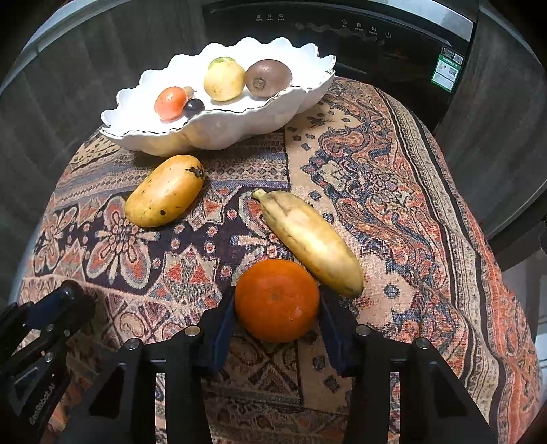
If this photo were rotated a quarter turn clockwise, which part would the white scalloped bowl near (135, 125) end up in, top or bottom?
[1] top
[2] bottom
1
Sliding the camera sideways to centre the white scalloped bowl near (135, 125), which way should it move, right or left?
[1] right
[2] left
2
